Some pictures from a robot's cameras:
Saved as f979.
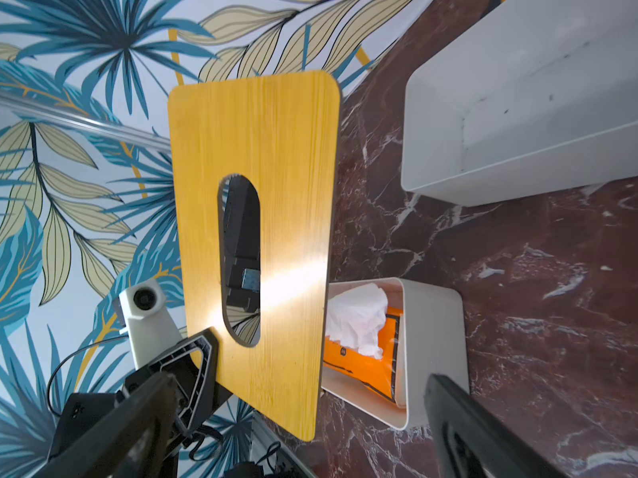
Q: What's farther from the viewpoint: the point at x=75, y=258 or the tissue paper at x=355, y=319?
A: The point at x=75, y=258.
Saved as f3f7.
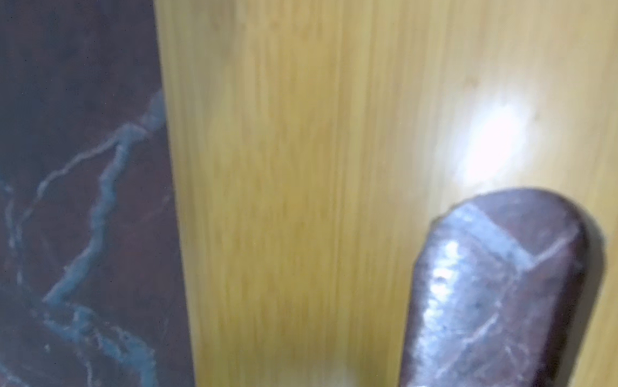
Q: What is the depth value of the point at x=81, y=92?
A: Around 2.8 in.
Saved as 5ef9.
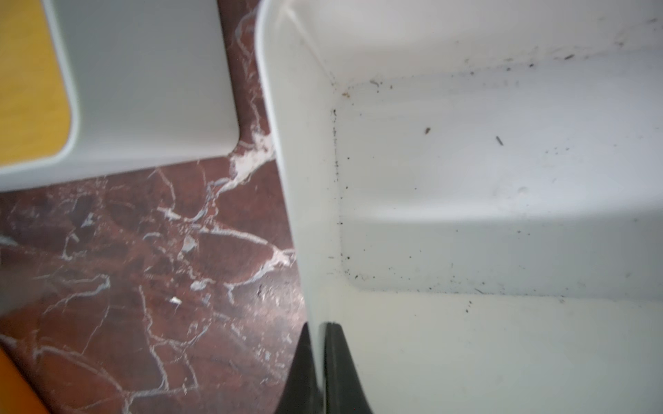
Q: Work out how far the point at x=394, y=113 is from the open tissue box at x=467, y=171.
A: Around 2.0 in.
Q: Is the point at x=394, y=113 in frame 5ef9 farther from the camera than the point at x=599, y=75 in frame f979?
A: No.
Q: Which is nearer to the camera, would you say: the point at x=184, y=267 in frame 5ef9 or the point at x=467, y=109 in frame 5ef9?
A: The point at x=467, y=109 in frame 5ef9.
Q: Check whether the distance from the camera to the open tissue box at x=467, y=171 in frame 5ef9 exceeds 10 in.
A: No.
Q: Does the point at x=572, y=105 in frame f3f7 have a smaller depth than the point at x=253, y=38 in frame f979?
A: Yes.
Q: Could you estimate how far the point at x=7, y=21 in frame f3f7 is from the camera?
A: Around 2.7 in.
